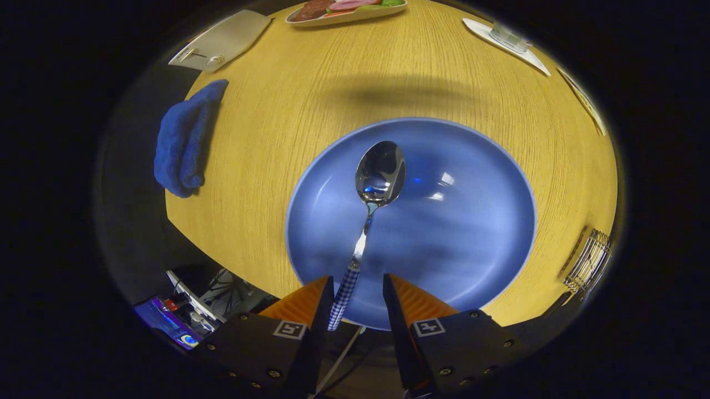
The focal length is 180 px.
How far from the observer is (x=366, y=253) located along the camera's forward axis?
0.500 ft

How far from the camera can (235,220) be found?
19.3cm

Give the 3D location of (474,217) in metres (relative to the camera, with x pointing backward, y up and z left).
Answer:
(-0.128, -0.011, -0.094)

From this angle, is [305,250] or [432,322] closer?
[432,322]

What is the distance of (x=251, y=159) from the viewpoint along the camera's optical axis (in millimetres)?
169

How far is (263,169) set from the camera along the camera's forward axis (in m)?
0.17

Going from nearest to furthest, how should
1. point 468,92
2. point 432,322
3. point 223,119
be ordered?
point 432,322, point 468,92, point 223,119

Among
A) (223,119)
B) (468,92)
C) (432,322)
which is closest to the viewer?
(432,322)

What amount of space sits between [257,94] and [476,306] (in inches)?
13.76

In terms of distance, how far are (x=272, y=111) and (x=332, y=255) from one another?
17.9cm

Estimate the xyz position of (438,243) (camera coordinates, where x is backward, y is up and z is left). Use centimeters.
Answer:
(-14.0, -3.5, -6.6)

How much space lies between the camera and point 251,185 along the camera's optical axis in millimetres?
176

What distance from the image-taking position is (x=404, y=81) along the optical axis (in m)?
0.12

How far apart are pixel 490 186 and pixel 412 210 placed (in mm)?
68

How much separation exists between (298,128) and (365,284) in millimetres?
180

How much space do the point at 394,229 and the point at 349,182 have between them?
0.186ft

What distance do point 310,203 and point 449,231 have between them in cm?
11.8

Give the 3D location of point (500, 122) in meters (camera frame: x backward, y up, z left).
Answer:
(-0.110, 0.087, -0.128)

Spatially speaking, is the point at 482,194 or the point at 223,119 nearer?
the point at 482,194

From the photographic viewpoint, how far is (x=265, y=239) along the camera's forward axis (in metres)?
0.19

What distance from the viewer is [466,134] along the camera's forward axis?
0.327 ft

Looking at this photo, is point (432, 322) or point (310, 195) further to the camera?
point (310, 195)

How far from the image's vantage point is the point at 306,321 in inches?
2.96
